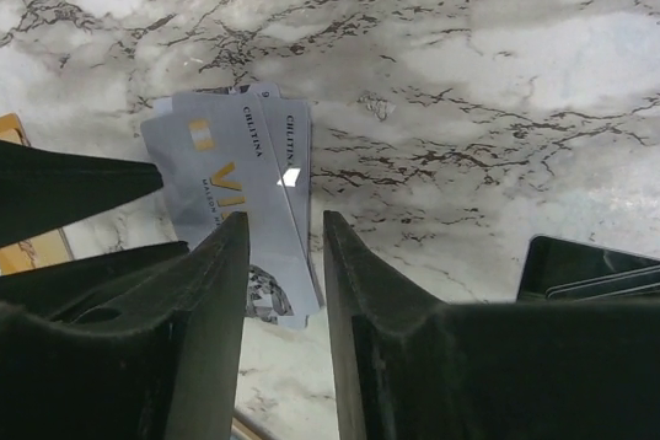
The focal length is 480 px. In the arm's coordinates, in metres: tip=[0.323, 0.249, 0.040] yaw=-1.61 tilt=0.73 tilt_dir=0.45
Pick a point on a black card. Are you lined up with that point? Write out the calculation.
Black card: at (596, 269)
Where the gripper would land if lowered straight down: (313, 200)
Gap right in the image ~ 0.089 m
Gap up in the image ~ -0.012 m
Image right, in the arm's axes = (cos(yaw), sin(yaw)) = (cos(-1.61), sin(-1.61)) = (-0.039, -0.999)
Image up, in the arm's axes = (-sin(yaw), cos(yaw)) = (0.999, -0.039)
Move = gap right * image right + gap up * image up = 0.089 * (-0.039, -0.999) + (-0.012) * (0.999, -0.039) = (-0.015, -0.088) m
New position = tip + move = (0.323, 0.249) + (-0.015, -0.088) = (0.308, 0.161) m
Length of the move = sqrt((-0.015)**2 + (-0.088)**2) = 0.089 m
Lined up (within 0.02 m)? 0.089 >= 0.02, so no
